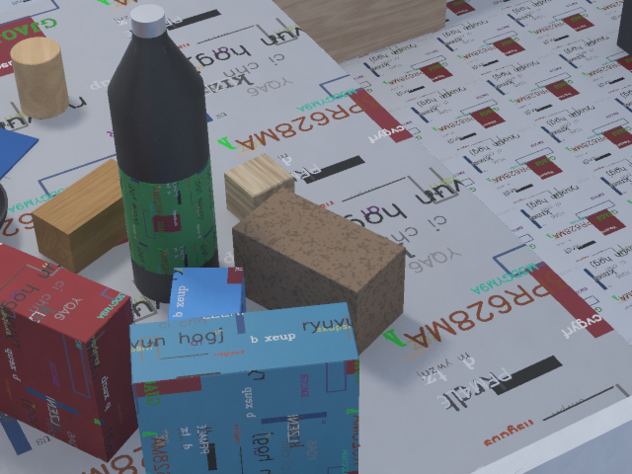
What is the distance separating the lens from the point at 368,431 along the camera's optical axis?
121.7cm

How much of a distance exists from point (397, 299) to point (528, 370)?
14.3 cm

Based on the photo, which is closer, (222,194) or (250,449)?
(250,449)

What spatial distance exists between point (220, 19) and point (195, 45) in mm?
68

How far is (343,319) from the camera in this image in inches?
40.33

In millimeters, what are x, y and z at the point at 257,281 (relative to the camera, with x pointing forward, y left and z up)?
(1320, 58, -44)

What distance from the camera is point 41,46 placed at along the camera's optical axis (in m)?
1.555

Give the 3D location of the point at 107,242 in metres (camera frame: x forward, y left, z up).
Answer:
(1.397, 0.217, -0.006)

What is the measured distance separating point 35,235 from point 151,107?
30.4 centimetres

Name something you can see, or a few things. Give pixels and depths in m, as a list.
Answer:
- block (82,219): 1.359 m
- box (320,264): 1.256 m

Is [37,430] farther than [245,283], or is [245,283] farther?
[245,283]

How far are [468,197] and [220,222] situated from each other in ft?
0.888

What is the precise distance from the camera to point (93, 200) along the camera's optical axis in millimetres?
1381

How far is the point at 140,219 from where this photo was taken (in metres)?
1.279

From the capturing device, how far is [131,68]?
1186 millimetres

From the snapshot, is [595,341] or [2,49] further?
[2,49]

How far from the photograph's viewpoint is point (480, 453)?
47.07 inches

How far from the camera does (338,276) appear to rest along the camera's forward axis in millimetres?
1243
